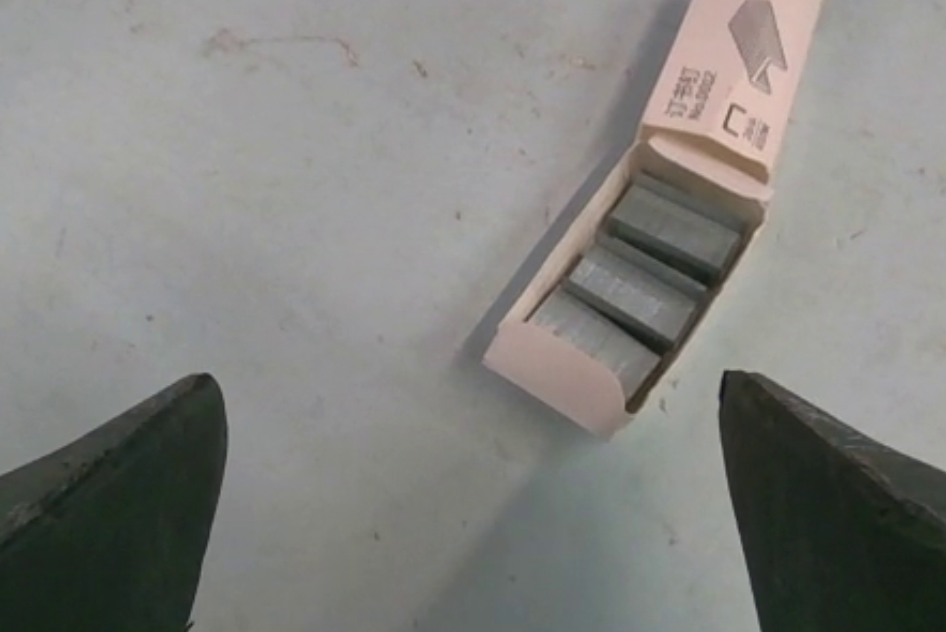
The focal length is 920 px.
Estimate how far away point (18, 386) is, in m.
0.195
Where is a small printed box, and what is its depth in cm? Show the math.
Pixel: (600, 324)
Edge pixels: (623, 155), (756, 233)
Size in pixels = √((756 − 623)² + (233 − 155)²) = 154 px
True size ≈ 3.2 cm
Depth = focal length × true size ÷ size in pixels = 920 × 3.2 ÷ 154 = 19.1 cm
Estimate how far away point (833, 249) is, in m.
0.199
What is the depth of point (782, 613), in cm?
12.0
